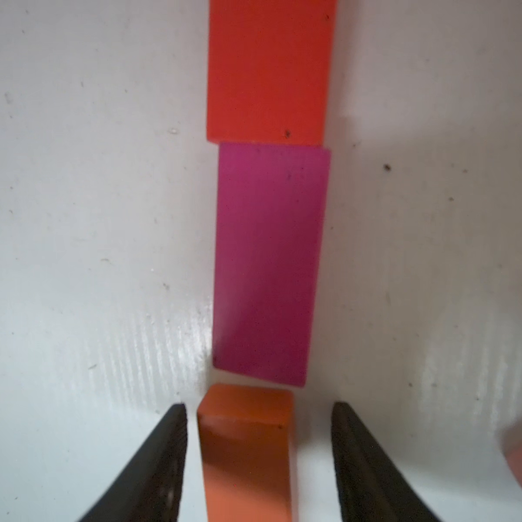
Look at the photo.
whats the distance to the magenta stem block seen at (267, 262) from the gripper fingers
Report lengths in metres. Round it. That's about 0.05 m.
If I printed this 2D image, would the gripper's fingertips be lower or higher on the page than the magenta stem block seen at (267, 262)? In the 2D image, the gripper's fingertips appear lower than the magenta stem block seen at (267, 262).
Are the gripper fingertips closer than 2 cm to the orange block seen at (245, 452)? yes
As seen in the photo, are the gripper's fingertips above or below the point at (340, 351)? In the photo, the gripper's fingertips are below the point at (340, 351).
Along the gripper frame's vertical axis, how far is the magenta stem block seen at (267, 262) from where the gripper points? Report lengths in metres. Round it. Move the gripper 0.05 m up.
